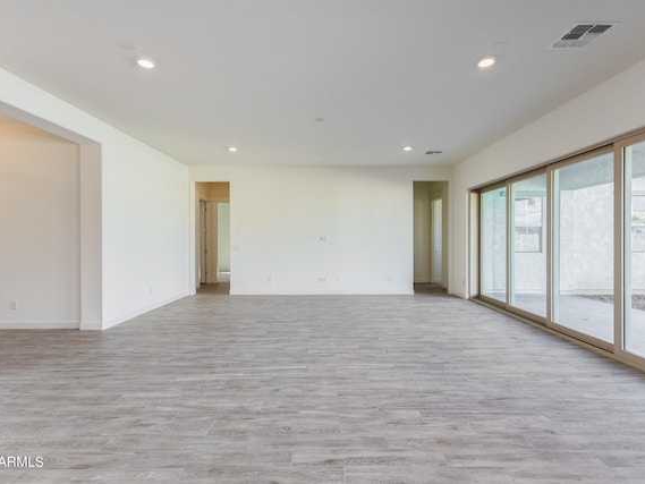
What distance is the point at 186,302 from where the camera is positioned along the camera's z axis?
671 cm

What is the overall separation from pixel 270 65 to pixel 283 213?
469 centimetres

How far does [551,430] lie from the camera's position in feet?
7.05

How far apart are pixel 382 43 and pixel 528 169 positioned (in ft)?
11.4

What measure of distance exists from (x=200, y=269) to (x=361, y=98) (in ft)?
22.4

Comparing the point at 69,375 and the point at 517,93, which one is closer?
the point at 69,375

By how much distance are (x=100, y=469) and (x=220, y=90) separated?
3379 millimetres

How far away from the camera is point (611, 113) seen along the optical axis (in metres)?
3.34

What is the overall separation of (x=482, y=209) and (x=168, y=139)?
20.4ft

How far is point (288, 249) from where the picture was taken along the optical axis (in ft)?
25.0

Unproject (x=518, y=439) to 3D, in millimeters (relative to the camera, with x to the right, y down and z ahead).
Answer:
(1230, 1237, 2058)

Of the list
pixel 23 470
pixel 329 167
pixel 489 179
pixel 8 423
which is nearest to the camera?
pixel 23 470

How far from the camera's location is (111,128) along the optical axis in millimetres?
4849

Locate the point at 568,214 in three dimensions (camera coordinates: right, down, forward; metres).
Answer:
(3.32, -0.37, 4.43)

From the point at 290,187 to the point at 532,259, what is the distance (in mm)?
4948

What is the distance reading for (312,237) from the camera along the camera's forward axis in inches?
300

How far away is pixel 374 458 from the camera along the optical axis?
1887 mm

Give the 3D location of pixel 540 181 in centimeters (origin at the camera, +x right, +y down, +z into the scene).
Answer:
(328, -90, 494)

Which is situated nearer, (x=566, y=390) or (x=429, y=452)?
(x=429, y=452)

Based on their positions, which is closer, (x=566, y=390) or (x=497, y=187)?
(x=566, y=390)

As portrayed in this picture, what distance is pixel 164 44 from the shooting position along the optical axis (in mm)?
2710

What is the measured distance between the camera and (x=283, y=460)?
73.7 inches

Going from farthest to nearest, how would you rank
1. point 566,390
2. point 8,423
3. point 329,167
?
point 329,167, point 566,390, point 8,423
